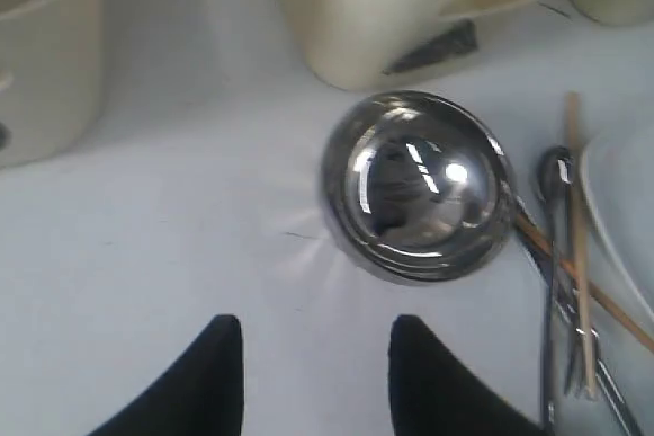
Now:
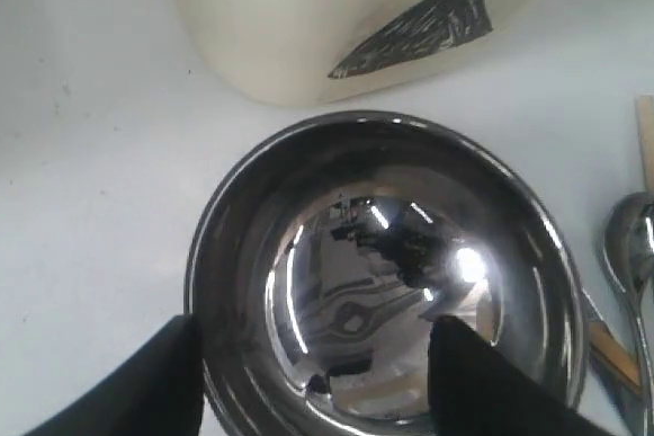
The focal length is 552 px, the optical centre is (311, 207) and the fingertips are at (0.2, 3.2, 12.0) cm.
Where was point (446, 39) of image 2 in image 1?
[451, 54]
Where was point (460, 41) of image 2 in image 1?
[459, 54]
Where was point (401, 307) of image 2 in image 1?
[420, 194]
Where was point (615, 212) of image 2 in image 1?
[544, 157]
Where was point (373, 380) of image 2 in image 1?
[406, 229]
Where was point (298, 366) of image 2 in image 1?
[369, 221]
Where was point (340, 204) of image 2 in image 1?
[392, 140]
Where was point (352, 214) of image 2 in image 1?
[397, 147]
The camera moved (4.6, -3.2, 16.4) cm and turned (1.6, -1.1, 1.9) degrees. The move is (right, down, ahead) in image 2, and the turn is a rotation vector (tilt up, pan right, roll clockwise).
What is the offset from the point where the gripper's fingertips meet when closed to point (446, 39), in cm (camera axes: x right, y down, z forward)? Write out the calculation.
Same point in image 1: (451, 54)
Lens distortion: small
Corrected for the turn = (451, 54) rotated by (-1.6, 1.1, -1.9) degrees = (456, 65)
Disparity in y = 65 - 39 = 26 px
Pixels from centre = 65 - 207 = -142 px
Depth = (focal length * move down - pixels from centre * move ahead) / disparity = (552 * (-3.2) - (-142) * 16.4) / 26 = (-1766.4 - (-2328.8)) / 26 = 562.4 / 26 = 21.6 cm
Right of the camera = (x - centre x) * depth / focal length = (446 - 311) * 21.6 / 552 = 5.3 cm
Down from the camera = (y - centre y) * depth / focal length = (39 - 207) * 21.6 / 552 = -6.6 cm
From the fingertips = (right, down, depth) - fingertips = (5.3, -6.6, 21.6) - (0.2, 3.2, 12.0) = (5.1, -9.8, 9.6) cm
Between the fingers? no
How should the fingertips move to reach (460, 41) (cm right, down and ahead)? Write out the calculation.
Same point in image 1: (459, 54)
Lens distortion: small
Corrected for the turn = (459, 54) rotated by (-1.6, 1.1, -1.9) degrees = (464, 65)
Disparity in y = 65 - 41 = 24 px
Pixels from centre = 65 - 207 = -142 px
Depth = (focal length * move down - pixels from centre * move ahead) / disparity = (552 * (-3.2) - (-142) * 16.4) / 24 = (-1766.4 - (-2328.8)) / 24 = 562.4 / 24 = 23.4 cm
Right of the camera = (x - centre x) * depth / focal length = (460 - 311) * 23.4 / 552 = 6.3 cm
Down from the camera = (y - centre y) * depth / focal length = (41 - 207) * 23.4 / 552 = -7.0 cm
From the fingertips = (right, down, depth) - fingertips = (6.3, -7.0, 23.4) - (0.2, 3.2, 12.0) = (6.1, -10.2, 11.4) cm
Between the fingers? no
